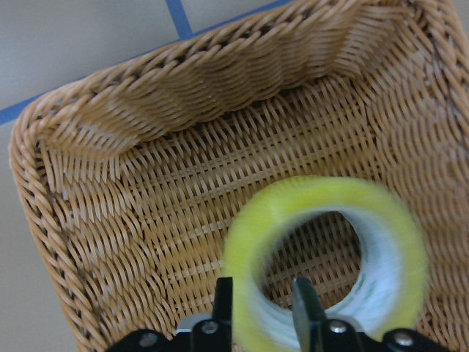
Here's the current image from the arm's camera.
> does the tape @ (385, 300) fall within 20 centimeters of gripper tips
Yes.
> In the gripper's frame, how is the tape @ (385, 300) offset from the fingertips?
Right 7.8 centimeters, down 2.3 centimeters and forward 4.6 centimeters.
